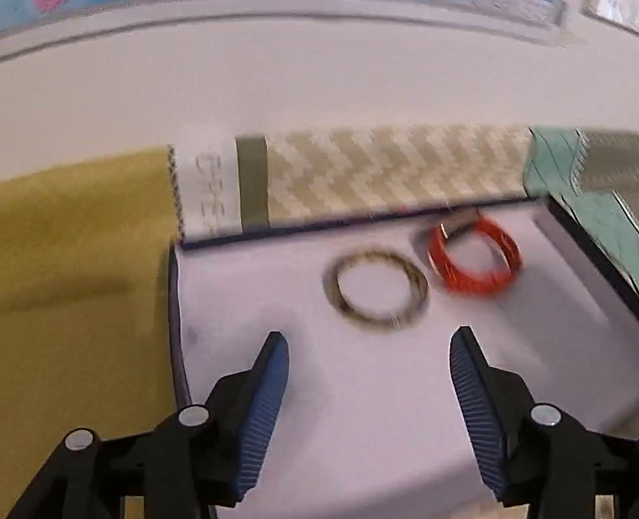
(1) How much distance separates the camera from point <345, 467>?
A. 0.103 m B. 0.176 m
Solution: B
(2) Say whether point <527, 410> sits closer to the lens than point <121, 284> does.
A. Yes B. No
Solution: A
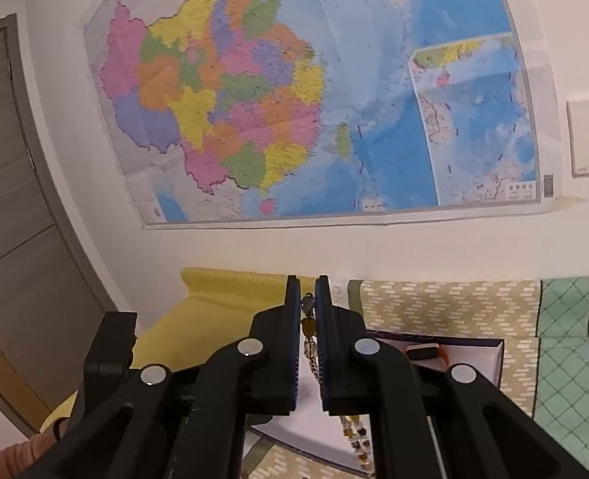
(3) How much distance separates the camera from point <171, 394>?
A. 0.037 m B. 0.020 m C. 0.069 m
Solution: C
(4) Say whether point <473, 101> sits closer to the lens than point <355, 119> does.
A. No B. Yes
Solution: B
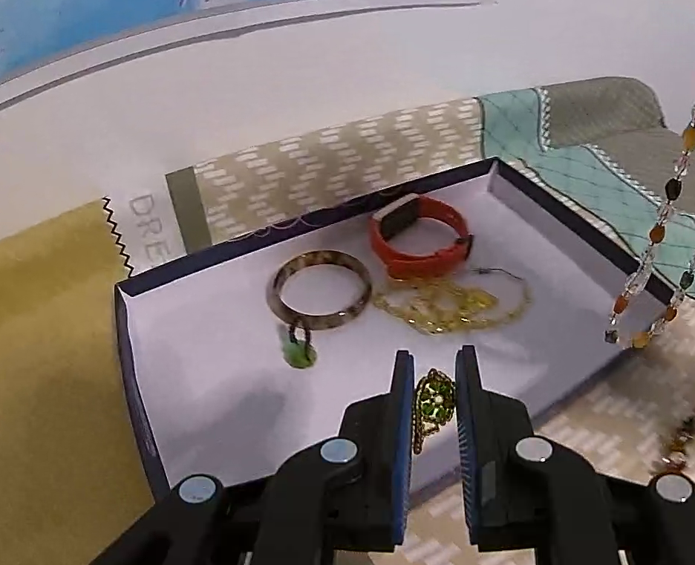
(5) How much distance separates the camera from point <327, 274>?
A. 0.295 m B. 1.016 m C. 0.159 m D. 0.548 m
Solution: A
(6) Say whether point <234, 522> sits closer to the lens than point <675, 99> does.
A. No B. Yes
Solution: B
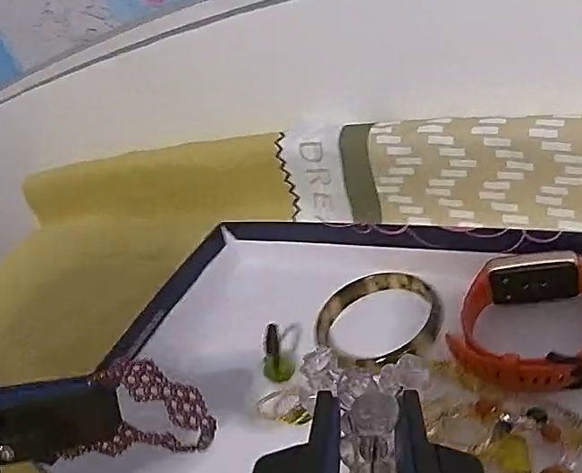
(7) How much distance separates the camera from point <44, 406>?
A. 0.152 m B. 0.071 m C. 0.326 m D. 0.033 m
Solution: A
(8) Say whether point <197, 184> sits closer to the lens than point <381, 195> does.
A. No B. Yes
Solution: A
